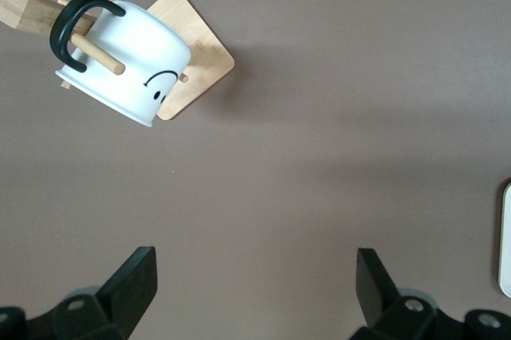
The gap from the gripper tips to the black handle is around 23 centimetres.
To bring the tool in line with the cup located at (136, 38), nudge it left.
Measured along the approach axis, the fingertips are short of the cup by 14 centimetres.
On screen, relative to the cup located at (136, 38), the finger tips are lower.
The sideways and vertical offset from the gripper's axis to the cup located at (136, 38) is 11 centimetres left and 14 centimetres up.
